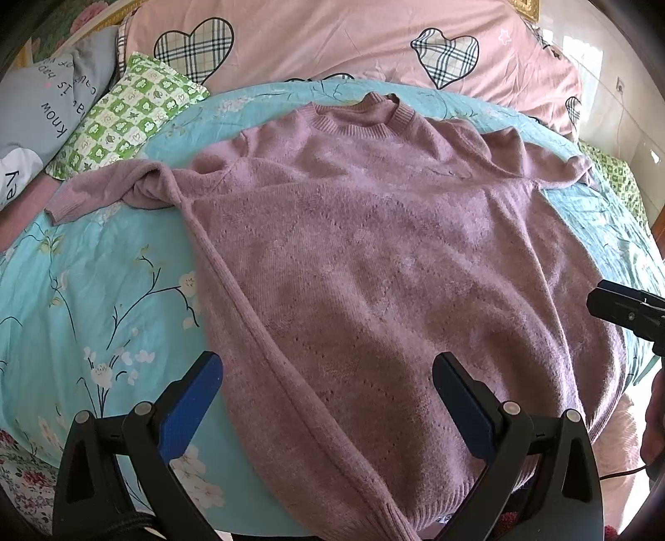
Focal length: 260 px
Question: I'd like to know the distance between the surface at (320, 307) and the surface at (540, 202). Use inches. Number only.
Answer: 13.0

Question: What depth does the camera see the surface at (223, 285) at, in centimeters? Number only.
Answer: 19.3

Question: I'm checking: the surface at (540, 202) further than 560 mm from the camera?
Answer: no

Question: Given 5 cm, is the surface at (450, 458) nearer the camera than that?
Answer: no

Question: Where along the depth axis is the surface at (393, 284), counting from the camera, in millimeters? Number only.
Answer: 196

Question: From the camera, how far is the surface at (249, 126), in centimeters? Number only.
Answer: 37.4

